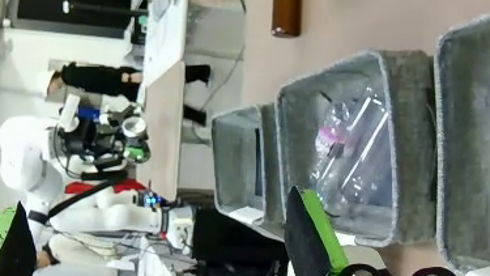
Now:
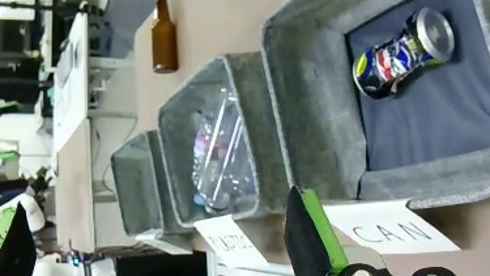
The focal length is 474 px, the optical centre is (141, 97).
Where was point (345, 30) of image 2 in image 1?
out of view
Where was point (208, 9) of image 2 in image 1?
out of view
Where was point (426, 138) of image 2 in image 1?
out of view
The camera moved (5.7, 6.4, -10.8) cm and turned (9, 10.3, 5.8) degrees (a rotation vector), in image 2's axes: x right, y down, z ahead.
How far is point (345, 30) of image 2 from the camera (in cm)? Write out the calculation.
Same point in image 1: out of view, so can't triangulate
Depth ≈ 51.4 cm
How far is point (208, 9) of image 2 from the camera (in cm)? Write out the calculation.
Same point in image 1: out of view, so can't triangulate
Depth ≈ 91.5 cm
